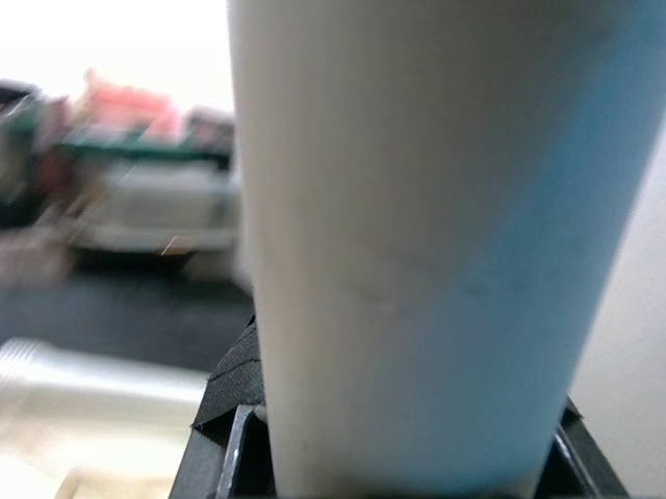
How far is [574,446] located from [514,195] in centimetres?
4.7

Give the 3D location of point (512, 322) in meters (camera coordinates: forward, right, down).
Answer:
(0.047, 0.020, 0.009)

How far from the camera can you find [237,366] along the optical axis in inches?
3.13

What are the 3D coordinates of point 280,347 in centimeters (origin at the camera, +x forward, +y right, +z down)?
(5.6, -0.7, 1.3)

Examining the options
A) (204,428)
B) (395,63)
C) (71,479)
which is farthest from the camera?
(71,479)

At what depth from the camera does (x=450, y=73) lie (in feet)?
0.122

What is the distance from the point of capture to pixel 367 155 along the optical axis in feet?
0.135

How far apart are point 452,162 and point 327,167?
12mm

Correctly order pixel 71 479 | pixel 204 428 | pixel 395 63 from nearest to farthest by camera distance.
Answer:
1. pixel 395 63
2. pixel 204 428
3. pixel 71 479

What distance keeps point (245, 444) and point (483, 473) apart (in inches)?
1.37

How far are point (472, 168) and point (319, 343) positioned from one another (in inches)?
1.06

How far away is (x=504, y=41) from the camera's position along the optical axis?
3.6 centimetres

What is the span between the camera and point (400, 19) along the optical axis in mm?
36

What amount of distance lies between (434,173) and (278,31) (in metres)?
0.021

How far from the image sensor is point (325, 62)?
0.130ft

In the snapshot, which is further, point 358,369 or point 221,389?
point 221,389

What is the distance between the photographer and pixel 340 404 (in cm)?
5.4

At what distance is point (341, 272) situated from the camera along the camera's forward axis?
4.7 centimetres

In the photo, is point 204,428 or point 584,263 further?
point 204,428

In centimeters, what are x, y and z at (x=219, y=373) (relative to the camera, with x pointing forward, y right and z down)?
(8.0, -2.2, 2.4)

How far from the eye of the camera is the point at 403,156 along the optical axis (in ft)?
0.133

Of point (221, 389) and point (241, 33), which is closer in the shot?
point (241, 33)

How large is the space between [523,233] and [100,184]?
0.962m
